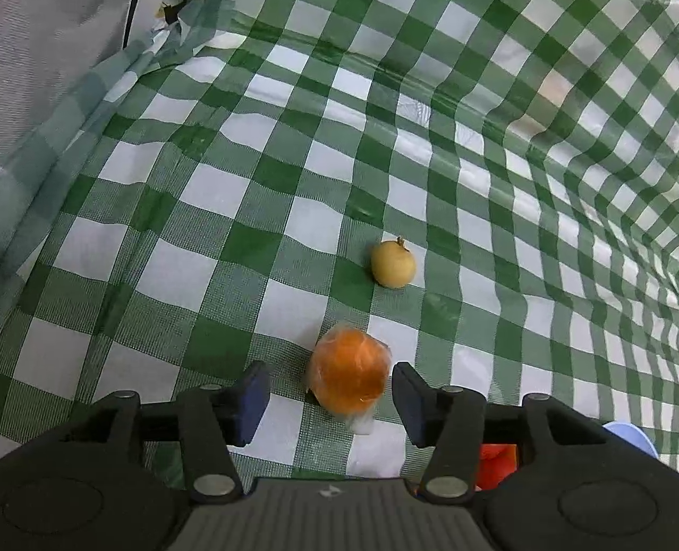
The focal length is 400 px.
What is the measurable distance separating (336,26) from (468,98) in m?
0.146

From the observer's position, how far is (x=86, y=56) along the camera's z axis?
178 millimetres

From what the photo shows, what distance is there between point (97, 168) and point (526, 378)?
1.012ft

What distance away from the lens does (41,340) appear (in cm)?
14.1

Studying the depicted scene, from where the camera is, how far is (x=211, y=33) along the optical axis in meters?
0.258

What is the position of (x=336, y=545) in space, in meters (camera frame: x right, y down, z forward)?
(0.000, 0.039, 0.047)

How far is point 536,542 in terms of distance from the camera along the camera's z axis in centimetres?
4.3

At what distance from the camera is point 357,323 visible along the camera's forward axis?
215mm

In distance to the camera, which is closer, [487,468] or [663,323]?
[487,468]

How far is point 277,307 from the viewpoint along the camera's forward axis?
19.9 cm

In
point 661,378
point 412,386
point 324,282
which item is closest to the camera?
point 412,386

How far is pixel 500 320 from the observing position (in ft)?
0.848

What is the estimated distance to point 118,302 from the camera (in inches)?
6.44

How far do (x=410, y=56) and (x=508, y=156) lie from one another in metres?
0.143

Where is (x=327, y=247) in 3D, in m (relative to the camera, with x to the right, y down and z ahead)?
(-0.007, -0.016, 0.228)

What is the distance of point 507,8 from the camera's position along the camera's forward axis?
27.5 centimetres

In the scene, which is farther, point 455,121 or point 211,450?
point 455,121

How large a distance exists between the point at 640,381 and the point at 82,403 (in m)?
0.453

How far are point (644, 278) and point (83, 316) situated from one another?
551mm

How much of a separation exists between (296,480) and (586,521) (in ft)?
0.164

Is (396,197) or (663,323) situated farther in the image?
(663,323)

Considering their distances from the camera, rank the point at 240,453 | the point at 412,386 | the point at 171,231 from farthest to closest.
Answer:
the point at 171,231 → the point at 240,453 → the point at 412,386

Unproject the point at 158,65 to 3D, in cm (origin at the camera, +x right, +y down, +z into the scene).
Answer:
(-13.4, -15.6, 24.1)
